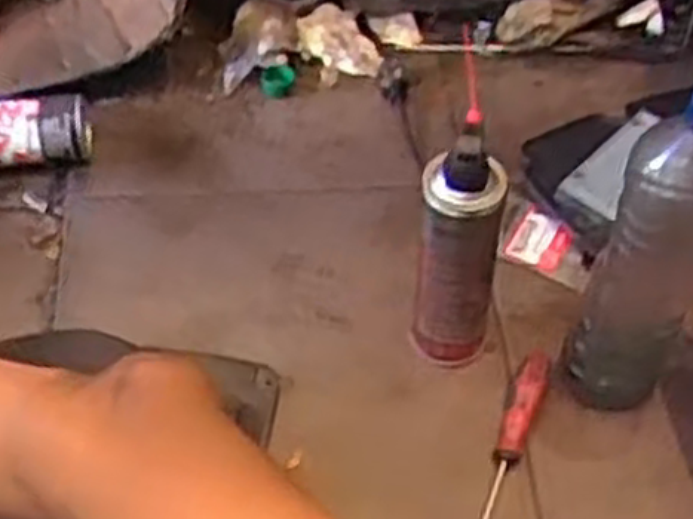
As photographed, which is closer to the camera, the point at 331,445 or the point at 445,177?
the point at 445,177

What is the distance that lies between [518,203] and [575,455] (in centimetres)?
27.1

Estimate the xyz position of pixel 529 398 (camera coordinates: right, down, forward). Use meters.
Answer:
(0.150, 0.114, 0.947)

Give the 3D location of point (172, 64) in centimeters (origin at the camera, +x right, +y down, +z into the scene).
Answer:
(-18.6, -20.9, 120.7)

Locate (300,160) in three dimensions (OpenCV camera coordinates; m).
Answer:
(-0.047, -0.100, 1.149)

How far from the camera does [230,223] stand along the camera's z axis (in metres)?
1.075

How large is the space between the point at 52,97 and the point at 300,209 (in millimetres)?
264

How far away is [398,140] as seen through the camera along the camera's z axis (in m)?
1.189

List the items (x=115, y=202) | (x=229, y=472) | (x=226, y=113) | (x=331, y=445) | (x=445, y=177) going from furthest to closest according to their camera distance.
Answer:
1. (x=226, y=113)
2. (x=115, y=202)
3. (x=331, y=445)
4. (x=445, y=177)
5. (x=229, y=472)

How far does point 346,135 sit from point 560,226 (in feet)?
0.796

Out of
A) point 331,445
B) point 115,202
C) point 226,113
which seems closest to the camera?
point 331,445

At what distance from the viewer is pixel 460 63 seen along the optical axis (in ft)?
4.065

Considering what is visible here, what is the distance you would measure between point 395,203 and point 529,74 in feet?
0.777

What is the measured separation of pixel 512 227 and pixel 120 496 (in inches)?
21.95

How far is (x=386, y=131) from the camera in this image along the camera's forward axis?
3.905ft

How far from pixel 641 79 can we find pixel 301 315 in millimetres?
507

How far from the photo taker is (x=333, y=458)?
0.931 meters

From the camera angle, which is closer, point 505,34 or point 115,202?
point 115,202

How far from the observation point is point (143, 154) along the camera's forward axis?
1140mm

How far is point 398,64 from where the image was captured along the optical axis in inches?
48.55

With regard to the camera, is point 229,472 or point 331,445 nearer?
point 229,472

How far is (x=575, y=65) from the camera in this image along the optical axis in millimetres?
1235

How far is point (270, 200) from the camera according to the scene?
3.632 feet
